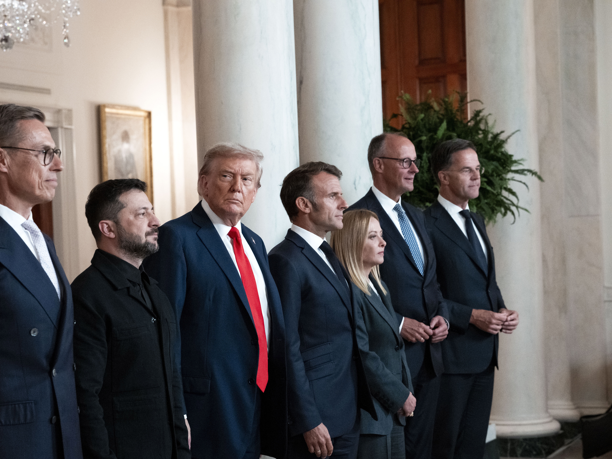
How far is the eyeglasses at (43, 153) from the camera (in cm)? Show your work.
Endpoints: (0, 147), (61, 150)
Physical span: about 16.0 cm
Span in the image = sqrt((61 - 0)^2 + (150 - 147)^2) = 61 px
Focal length: about 1560 px
Distance from the camera = focal length * physical span / span in the image = 1560 * 16.0 / 61 = 409.2 cm
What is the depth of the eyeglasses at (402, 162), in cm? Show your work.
Endpoints: (375, 157), (421, 160)
Physical span: about 20.3 cm
Span in the image = sqrt((421 - 375)^2 + (160 - 157)^2) = 46 px
Distance from the camera = focal length * physical span / span in the image = 1560 * 20.3 / 46 = 688.4 cm
